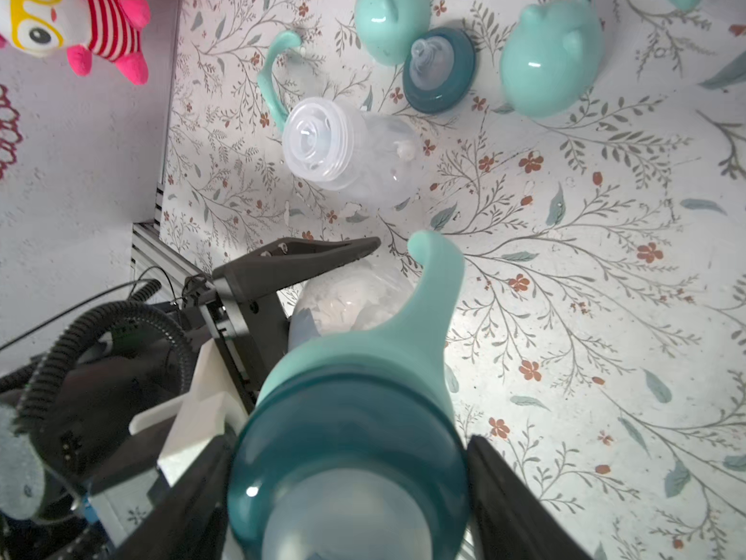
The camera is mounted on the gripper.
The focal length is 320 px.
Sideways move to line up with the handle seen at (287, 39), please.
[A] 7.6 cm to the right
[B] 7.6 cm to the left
[B]

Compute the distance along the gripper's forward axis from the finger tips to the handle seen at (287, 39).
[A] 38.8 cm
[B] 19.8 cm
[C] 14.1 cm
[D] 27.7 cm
[A]

